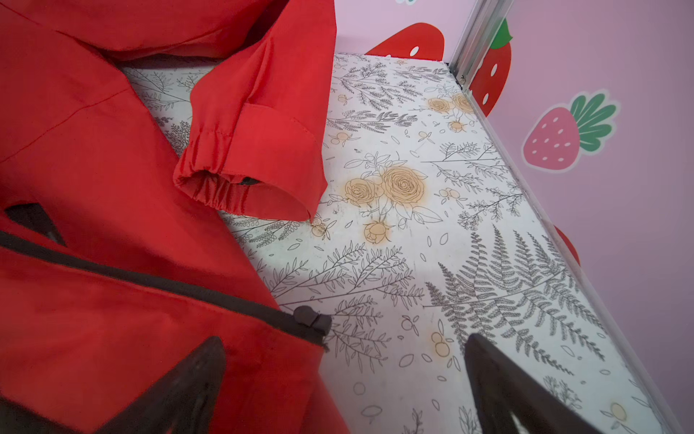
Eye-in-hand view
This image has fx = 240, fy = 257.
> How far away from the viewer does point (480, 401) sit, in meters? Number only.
0.087
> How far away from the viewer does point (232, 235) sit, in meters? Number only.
0.177
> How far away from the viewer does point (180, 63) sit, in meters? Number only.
0.285
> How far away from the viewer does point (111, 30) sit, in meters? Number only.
0.212
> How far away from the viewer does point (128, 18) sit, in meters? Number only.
0.211
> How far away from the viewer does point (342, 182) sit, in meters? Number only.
0.217
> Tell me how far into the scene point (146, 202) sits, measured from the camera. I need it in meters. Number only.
0.163
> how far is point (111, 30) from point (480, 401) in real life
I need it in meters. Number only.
0.352
